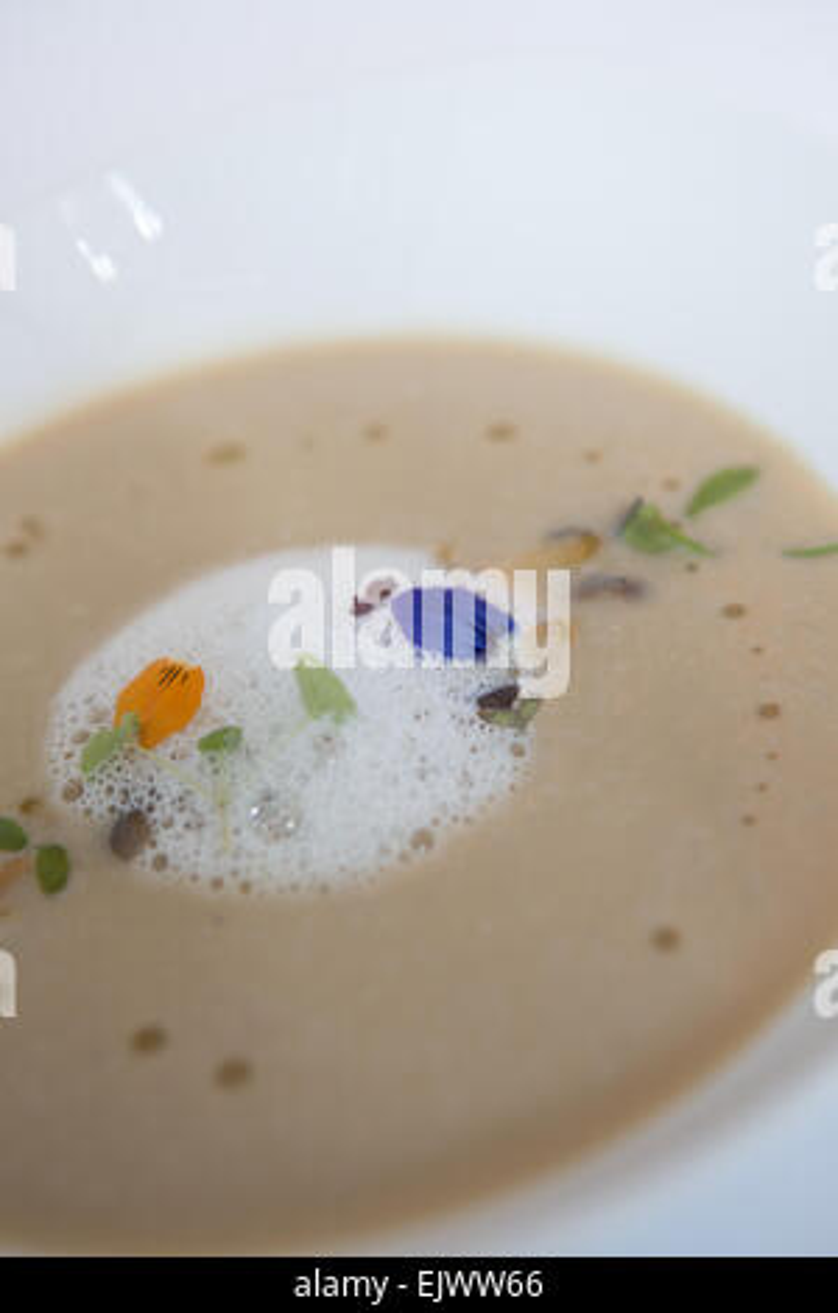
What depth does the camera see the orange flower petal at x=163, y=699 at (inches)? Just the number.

10.9

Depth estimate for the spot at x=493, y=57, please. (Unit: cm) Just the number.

33.9

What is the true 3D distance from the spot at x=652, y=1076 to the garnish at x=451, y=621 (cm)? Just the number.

6.8

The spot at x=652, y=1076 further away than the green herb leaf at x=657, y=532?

No

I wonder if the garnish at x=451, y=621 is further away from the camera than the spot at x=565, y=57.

No

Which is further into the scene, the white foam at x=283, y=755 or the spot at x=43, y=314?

spot at x=43, y=314

